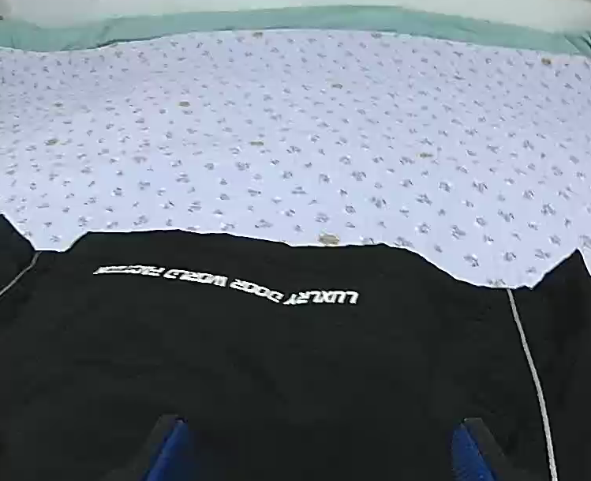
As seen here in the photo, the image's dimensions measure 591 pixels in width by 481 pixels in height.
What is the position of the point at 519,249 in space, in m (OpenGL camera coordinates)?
(0.218, -0.004, -0.447)

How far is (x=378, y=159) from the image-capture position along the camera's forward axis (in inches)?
23.48

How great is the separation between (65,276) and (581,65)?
0.953 metres

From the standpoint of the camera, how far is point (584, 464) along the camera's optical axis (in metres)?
0.208

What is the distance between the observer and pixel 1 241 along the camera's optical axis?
15.13 inches

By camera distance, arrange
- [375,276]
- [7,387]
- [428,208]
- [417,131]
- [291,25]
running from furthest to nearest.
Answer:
[291,25], [417,131], [428,208], [375,276], [7,387]

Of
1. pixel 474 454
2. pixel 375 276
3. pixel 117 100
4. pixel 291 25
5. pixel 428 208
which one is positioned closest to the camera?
pixel 474 454

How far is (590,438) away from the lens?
218mm

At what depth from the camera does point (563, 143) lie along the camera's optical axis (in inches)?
24.26

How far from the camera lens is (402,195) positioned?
0.533 metres

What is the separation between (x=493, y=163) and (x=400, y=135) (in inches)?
5.27

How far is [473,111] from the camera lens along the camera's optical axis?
70.5cm

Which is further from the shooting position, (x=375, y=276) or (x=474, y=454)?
(x=375, y=276)

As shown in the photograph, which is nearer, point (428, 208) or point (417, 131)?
point (428, 208)

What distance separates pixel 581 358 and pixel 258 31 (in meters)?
0.927

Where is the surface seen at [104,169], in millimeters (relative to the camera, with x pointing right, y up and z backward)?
(-258, 101, -629)

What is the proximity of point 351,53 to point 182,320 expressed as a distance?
73.8 cm

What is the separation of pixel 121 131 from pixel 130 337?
0.520m

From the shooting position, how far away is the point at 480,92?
29.85 inches

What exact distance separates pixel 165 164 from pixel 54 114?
384mm

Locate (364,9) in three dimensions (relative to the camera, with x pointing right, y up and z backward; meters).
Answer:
(0.145, 0.522, -1.009)

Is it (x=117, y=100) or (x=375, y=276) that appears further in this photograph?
(x=117, y=100)

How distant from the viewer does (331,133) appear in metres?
0.658
